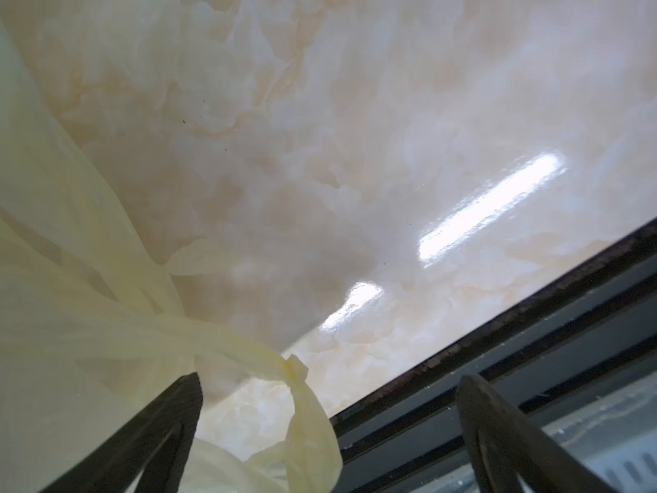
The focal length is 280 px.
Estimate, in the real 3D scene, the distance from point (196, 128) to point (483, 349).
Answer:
197 millimetres
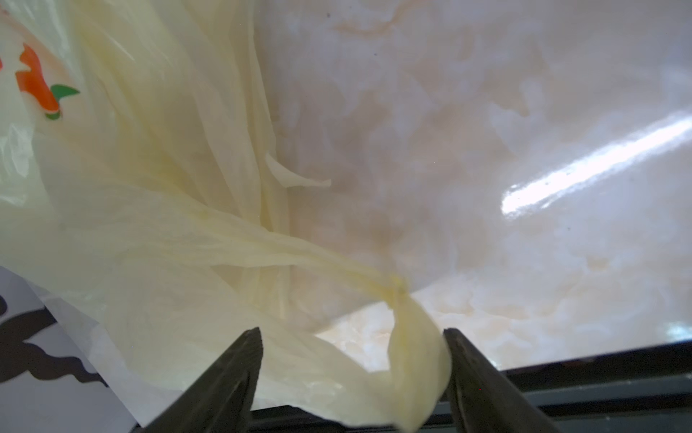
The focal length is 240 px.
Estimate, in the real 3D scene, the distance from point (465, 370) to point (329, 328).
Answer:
97 millimetres
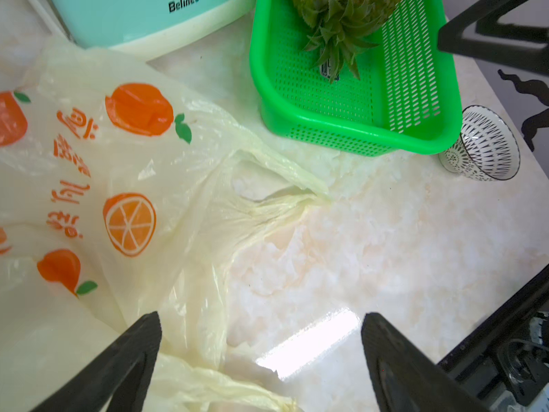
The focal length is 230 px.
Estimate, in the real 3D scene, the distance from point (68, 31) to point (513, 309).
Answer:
669 millimetres
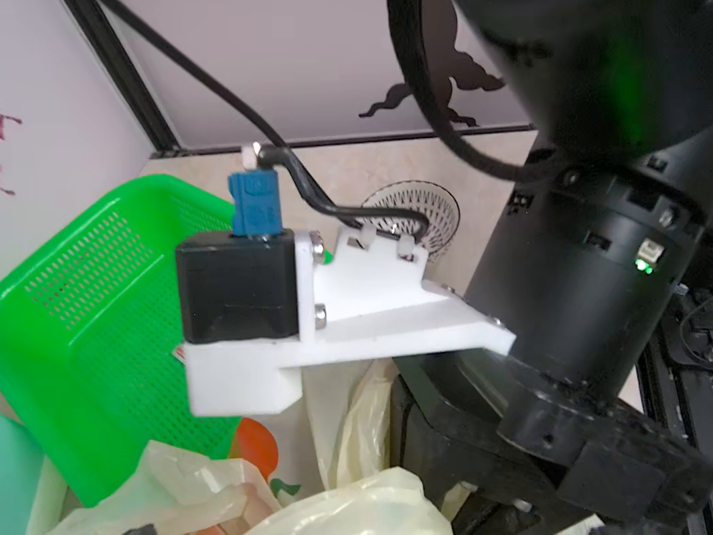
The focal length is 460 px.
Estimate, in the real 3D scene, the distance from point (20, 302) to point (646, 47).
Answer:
616 millimetres
